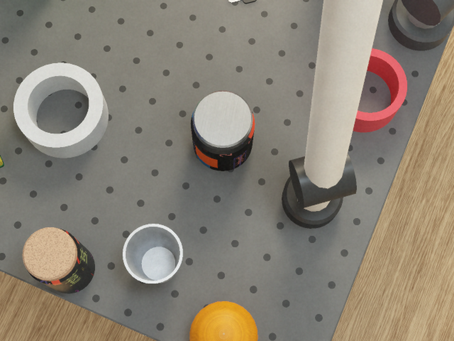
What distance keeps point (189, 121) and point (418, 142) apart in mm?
961

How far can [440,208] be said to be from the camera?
179.6cm

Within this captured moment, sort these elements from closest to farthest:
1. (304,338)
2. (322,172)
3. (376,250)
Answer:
1. (322,172)
2. (304,338)
3. (376,250)

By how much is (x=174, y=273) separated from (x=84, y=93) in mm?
282

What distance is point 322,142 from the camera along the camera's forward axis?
2.458 ft

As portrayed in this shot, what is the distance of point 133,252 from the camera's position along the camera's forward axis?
3.004 ft

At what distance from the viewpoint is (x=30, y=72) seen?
102.9 centimetres

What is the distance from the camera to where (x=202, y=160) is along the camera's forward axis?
3.213 ft

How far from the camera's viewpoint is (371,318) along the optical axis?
173.2 cm

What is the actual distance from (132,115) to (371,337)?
941mm

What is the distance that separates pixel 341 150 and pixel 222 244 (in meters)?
0.26

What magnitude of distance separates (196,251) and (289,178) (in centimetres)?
14.5

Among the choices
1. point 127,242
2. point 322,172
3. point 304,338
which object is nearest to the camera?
point 322,172

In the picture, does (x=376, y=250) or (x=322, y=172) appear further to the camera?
(x=376, y=250)

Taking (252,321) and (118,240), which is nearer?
(252,321)

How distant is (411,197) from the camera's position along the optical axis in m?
1.80

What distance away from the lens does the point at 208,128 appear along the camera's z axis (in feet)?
2.96

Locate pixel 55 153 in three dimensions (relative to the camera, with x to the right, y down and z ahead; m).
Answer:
(-0.215, -0.021, 0.982)

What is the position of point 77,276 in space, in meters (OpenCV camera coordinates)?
(-0.168, 0.119, 0.881)

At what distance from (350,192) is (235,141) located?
0.472ft

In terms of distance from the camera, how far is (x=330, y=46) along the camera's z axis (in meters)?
0.60

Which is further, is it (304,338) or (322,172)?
(304,338)

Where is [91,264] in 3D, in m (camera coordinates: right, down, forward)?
(-0.161, 0.112, 0.930)
